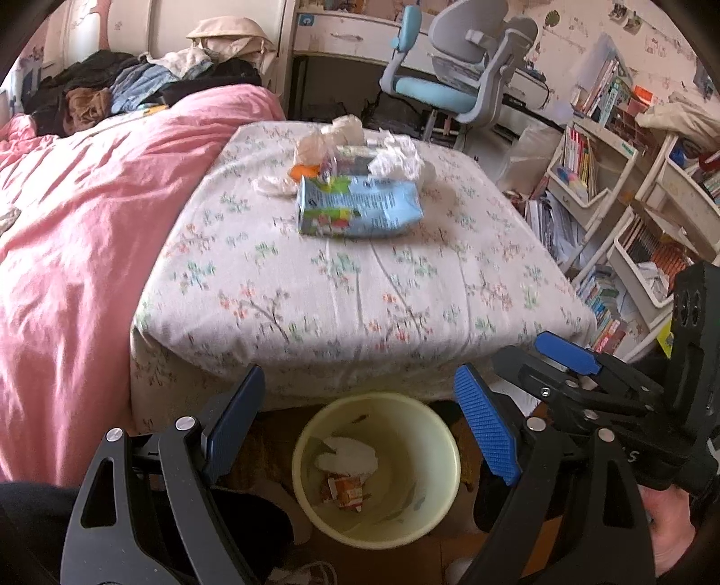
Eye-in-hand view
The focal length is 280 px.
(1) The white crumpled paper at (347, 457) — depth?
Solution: 462 mm
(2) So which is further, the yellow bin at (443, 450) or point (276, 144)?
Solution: point (276, 144)
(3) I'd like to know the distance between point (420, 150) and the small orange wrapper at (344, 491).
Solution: 697 mm
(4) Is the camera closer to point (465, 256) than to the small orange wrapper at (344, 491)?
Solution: yes
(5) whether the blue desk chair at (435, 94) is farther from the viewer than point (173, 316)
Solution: yes
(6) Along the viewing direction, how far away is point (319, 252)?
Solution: 258 mm
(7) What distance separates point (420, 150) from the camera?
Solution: 513 mm
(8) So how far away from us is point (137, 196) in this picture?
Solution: 230 mm
